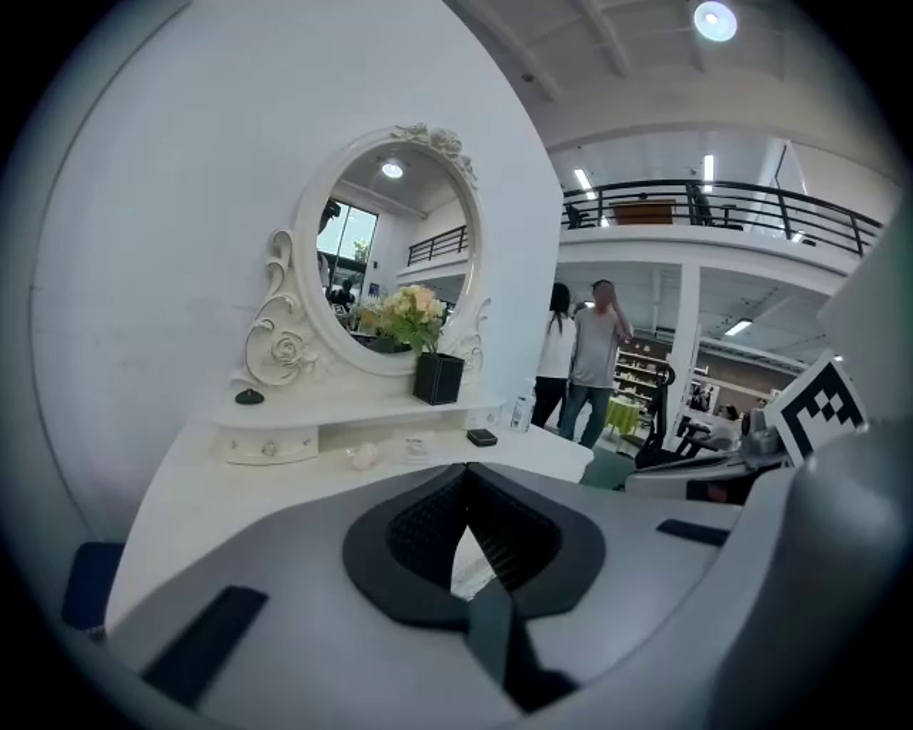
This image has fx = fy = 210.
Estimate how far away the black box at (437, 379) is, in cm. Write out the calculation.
Actual size ≈ 12.6 cm
Endpoints: (433, 404), (442, 354)
Size in the image = sqrt((442 - 433)^2 + (404 - 354)^2) = 51 px
Distance = focal length * actual size / size in the image = 210 * 12.6 / 51 = 51.9 cm
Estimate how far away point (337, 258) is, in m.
0.421
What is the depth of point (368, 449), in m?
0.375
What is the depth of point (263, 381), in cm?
34.4
